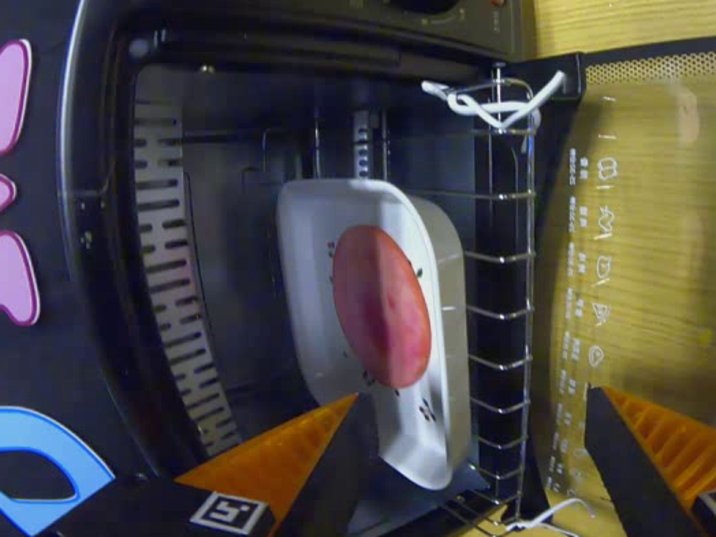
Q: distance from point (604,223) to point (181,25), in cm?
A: 18.5 cm
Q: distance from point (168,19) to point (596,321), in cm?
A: 21.4 cm
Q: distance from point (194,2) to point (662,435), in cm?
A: 19.9 cm
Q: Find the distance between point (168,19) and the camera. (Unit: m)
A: 0.104 m
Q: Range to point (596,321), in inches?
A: 6.9 in
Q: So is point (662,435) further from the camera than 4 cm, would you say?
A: Yes
